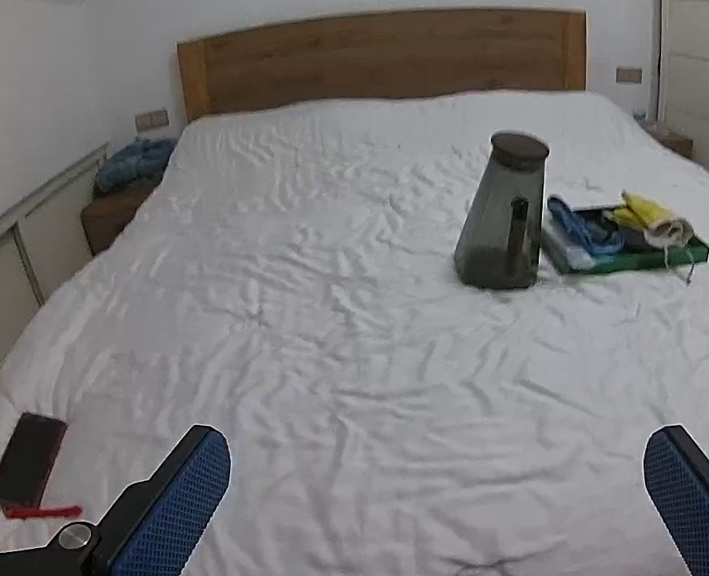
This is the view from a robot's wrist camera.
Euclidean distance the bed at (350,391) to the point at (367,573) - 23.7 centimeters
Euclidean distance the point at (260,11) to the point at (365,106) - 71.9 centimeters
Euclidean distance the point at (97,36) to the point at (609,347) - 233.7 centimeters
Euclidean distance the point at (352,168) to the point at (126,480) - 107.5 centimeters
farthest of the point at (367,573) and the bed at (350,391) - the bed at (350,391)
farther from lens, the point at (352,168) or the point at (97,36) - the point at (97,36)
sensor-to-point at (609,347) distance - 57.8 centimeters
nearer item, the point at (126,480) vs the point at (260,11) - the point at (126,480)
